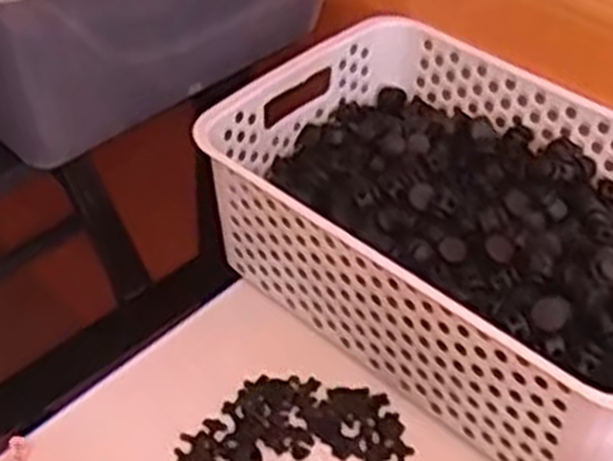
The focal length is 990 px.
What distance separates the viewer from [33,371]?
75.7 cm

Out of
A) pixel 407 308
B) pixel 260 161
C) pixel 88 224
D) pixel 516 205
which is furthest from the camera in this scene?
pixel 88 224

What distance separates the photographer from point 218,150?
61.2 cm

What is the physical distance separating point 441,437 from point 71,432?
0.703 ft

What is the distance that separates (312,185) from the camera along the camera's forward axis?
633 mm

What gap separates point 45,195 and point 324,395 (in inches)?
11.06

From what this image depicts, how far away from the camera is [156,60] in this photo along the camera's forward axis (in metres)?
0.618

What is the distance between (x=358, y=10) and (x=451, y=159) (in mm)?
150

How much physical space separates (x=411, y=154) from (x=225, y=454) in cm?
22.4

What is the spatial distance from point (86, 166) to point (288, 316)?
22.8cm

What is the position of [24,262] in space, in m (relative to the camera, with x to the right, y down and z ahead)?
(-0.218, 0.025, 0.753)

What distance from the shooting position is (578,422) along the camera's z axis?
495 mm

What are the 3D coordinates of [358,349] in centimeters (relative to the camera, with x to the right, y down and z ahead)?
(3.1, 7.2, 61.3)

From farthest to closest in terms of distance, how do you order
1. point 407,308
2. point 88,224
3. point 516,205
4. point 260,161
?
point 88,224 → point 260,161 → point 516,205 → point 407,308

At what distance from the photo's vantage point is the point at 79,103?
1.930ft

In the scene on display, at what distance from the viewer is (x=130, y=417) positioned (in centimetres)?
58.6

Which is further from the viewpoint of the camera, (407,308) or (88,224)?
(88,224)

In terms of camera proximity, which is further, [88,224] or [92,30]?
[88,224]

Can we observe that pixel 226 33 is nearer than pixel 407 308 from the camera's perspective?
No

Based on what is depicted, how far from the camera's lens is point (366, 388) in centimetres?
61.2

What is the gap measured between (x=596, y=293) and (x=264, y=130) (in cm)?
24.3

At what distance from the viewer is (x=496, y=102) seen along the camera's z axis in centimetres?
68.0

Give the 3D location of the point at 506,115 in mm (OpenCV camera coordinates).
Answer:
(135, -79, 678)
